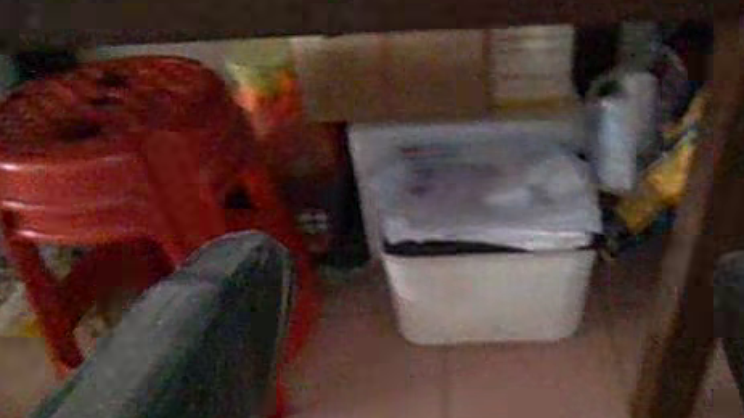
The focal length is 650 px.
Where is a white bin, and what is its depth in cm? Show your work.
Location: (490, 296)
Opposite edges: (393, 299), (586, 296)
Apparent span = sqrt((586 - 393)^2 + (299 - 296)^2) = 193 px
True span ≈ 29.3 cm
Distance from the camera = focal length * true span / apparent span = 650 * 29.3 / 193 = 98.7 cm
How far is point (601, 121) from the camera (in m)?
0.999
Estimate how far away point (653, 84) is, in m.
1.056
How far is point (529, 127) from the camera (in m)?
1.038
